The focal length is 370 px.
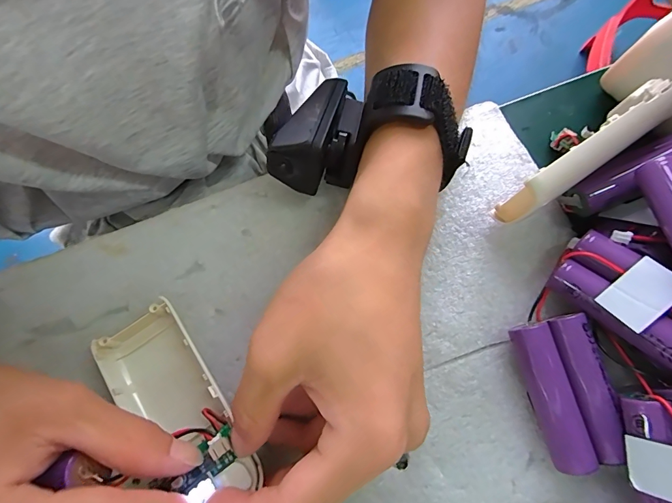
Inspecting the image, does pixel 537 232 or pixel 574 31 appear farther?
pixel 574 31

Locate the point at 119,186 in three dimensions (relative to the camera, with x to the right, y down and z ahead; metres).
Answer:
(-0.144, -0.043, 0.246)

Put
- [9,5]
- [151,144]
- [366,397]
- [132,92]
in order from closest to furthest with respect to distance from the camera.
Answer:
[366,397] < [9,5] < [132,92] < [151,144]

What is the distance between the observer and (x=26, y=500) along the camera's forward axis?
11.0cm

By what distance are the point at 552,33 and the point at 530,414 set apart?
138.5 cm

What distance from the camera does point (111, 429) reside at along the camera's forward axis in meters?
0.141

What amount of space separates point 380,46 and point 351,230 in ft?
0.422

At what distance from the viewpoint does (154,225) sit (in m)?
0.213

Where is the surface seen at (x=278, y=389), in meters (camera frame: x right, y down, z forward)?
(-0.021, 0.051, 0.137)

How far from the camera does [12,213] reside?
0.253 meters

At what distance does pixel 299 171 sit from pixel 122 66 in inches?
4.33

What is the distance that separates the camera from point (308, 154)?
7.04 inches

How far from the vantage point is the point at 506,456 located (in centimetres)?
17.9

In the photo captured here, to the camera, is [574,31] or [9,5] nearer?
[9,5]

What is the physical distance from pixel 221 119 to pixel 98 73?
7.4 cm

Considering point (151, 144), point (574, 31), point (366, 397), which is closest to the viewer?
point (366, 397)

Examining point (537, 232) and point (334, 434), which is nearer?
point (334, 434)

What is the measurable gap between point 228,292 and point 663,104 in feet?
0.805

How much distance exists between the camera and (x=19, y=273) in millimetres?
206

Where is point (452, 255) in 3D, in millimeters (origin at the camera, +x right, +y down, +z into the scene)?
(64, 2, 205)

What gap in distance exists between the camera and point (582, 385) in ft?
0.561

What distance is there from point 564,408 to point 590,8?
138.9cm

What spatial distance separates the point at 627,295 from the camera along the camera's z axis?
16.4 centimetres
